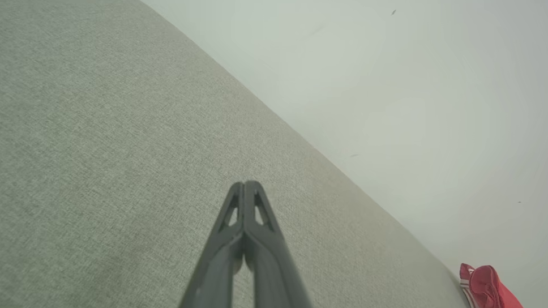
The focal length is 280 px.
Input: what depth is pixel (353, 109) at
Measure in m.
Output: 0.637 m.
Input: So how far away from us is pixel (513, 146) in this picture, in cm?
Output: 65.4 cm.
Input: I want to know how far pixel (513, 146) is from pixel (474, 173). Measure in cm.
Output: 9.3 cm.
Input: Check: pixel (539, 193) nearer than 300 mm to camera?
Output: No.
